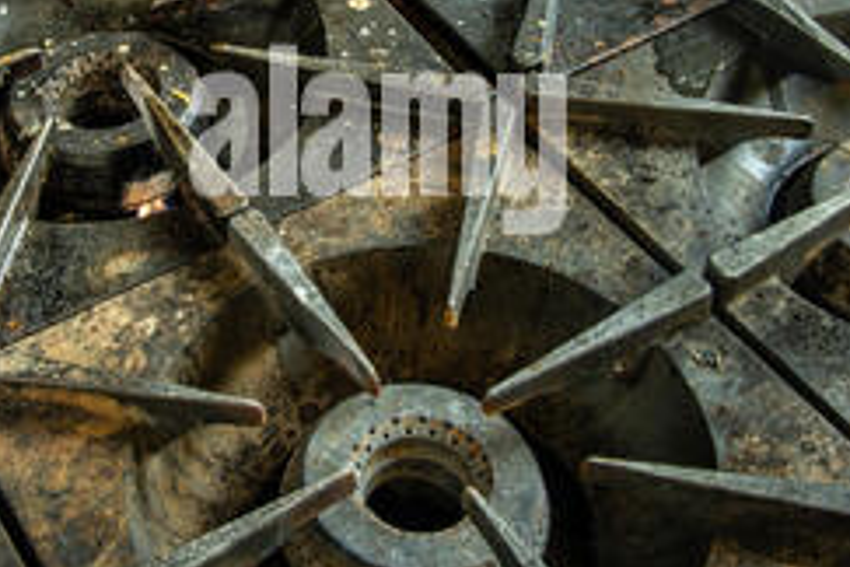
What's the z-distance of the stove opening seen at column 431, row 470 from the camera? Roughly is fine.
approx. 33 inches
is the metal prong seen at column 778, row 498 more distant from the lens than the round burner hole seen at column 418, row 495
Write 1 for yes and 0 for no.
0
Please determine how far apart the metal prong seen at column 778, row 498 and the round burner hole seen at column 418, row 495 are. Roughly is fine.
approx. 7 inches
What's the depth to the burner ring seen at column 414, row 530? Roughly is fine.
approx. 34 inches
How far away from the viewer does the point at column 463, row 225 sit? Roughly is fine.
approx. 33 inches
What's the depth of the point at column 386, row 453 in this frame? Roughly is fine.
approx. 33 inches
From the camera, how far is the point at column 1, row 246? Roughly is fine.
approx. 33 inches
